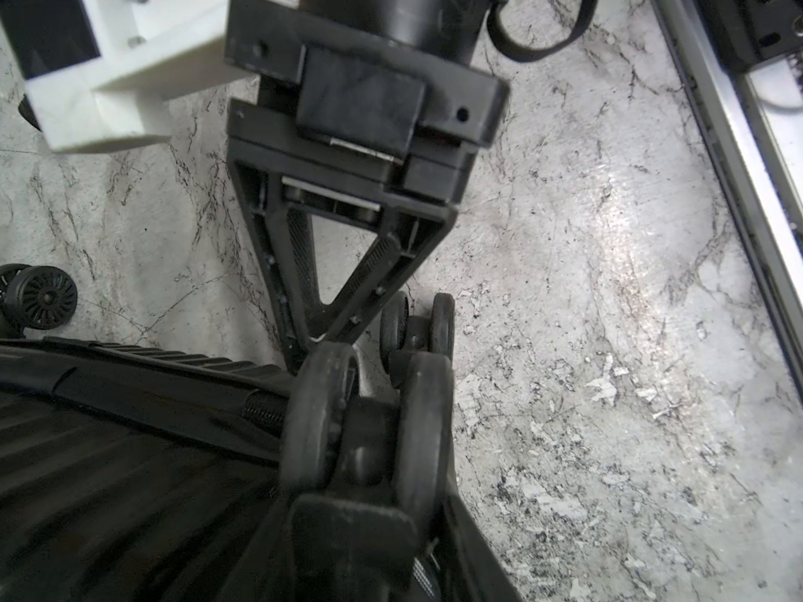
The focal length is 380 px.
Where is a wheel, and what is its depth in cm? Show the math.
Pixel: (328, 381)
Edges: (286, 409), (340, 426)
Apparent size = √((340 − 286)² + (426 − 409)²) = 57 px
Real size ≈ 1.4 cm
Depth = focal length × real size / apparent size = 380 × 1.4 / 57 = 9.3 cm
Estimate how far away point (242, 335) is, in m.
0.292
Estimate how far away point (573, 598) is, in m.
0.239
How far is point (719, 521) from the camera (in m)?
0.223
